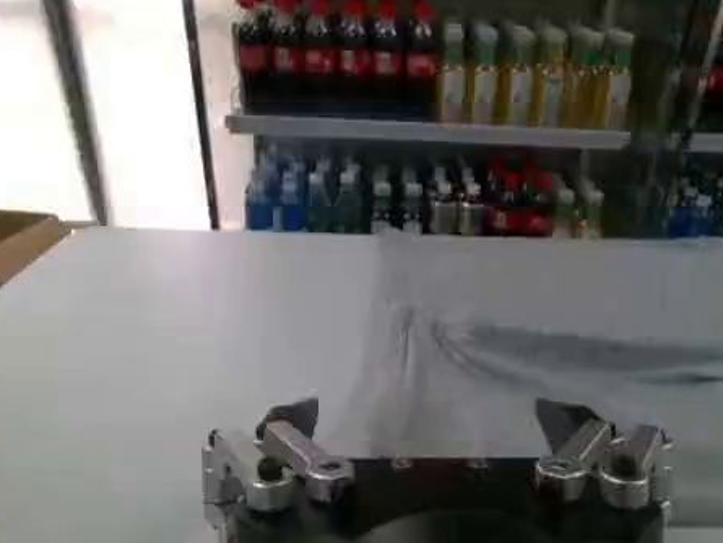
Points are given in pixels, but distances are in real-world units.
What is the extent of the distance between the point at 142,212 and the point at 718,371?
2.02 meters

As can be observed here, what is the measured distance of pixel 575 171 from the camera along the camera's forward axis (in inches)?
53.19

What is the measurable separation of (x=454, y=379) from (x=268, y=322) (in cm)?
12.8

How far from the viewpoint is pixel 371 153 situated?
141.8 cm

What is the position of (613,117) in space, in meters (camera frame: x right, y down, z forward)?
(0.555, -0.338, 1.144)

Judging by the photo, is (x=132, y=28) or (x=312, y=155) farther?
(x=132, y=28)

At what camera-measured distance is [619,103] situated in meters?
1.13

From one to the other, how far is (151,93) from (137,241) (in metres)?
1.56

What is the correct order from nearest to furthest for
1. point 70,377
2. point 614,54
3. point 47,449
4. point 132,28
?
point 47,449 → point 70,377 → point 614,54 → point 132,28

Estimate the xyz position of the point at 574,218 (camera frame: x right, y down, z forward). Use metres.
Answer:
(0.513, -0.127, 1.258)

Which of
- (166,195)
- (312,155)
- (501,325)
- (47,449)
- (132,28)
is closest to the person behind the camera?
(47,449)

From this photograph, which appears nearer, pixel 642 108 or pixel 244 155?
pixel 642 108

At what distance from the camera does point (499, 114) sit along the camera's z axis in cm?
116.7

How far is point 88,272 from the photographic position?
0.42 m

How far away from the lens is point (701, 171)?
4.336 feet

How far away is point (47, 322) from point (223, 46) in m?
1.19

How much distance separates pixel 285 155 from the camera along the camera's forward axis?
4.667 feet

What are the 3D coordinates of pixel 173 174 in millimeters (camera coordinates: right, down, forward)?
(-664, -342, 1951)

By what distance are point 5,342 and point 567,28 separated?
121.4 centimetres

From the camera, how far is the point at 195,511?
230mm

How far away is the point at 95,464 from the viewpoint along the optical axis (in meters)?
0.25

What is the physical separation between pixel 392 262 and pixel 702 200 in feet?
3.67

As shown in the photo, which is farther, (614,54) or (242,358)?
(614,54)
